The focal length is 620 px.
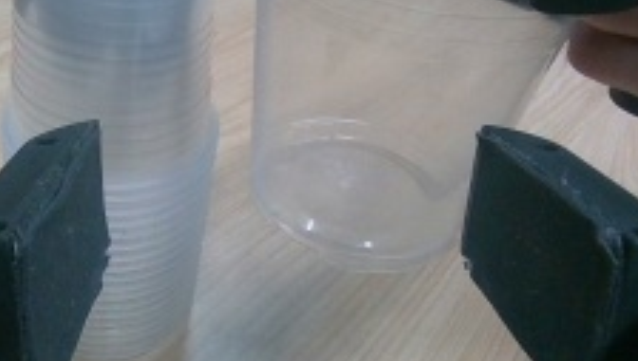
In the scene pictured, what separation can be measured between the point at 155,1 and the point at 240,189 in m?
0.181

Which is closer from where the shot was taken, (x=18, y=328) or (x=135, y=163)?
(x=18, y=328)

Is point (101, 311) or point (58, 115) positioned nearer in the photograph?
point (58, 115)

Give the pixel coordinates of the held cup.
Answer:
(383, 49)

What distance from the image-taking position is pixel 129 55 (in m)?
0.157

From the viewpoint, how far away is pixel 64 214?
0.261 feet

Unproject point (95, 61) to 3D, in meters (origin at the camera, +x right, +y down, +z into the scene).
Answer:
(-0.059, -0.031, 0.154)

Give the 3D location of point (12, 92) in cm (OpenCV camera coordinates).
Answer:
(-9.0, -2.6, 17.1)

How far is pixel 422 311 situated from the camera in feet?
0.952

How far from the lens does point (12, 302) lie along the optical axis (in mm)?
67

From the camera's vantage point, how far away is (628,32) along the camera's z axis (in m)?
0.179

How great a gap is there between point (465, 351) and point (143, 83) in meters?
0.187

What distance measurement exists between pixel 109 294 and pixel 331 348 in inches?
3.96

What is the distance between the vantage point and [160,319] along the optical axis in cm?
22.7

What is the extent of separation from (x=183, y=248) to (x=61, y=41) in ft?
0.282

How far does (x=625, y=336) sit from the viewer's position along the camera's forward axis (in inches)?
2.87

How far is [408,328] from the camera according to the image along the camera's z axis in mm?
281

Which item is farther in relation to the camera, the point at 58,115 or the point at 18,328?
the point at 58,115
